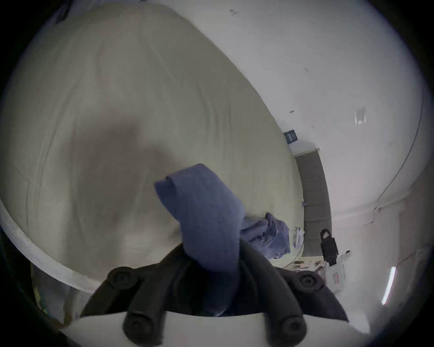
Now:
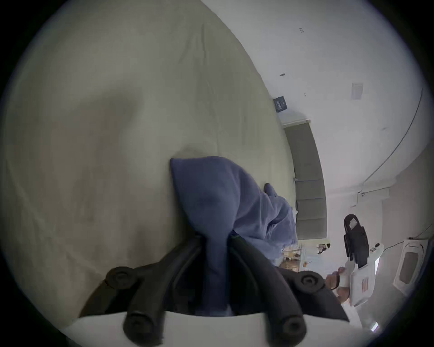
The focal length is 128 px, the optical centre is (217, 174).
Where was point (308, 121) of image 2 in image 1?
[317, 149]
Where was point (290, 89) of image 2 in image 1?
[299, 123]
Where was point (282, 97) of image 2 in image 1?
[292, 131]
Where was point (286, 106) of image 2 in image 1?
[296, 138]
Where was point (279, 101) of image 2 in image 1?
[290, 134]
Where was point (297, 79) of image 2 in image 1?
[304, 113]
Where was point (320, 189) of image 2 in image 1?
[326, 212]
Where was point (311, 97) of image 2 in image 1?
[318, 127]
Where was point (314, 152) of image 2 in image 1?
[322, 178]
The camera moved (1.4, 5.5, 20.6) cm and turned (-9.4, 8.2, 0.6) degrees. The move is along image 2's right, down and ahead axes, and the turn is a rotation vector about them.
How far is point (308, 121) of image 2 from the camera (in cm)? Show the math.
In image 1: (317, 149)
Lens distortion: too large to triangulate
Depth by eye ~ 107.0 cm
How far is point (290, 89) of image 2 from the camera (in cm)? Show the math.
In image 1: (299, 123)
Lens distortion: too large to triangulate
Depth by eye ~ 85.5 cm
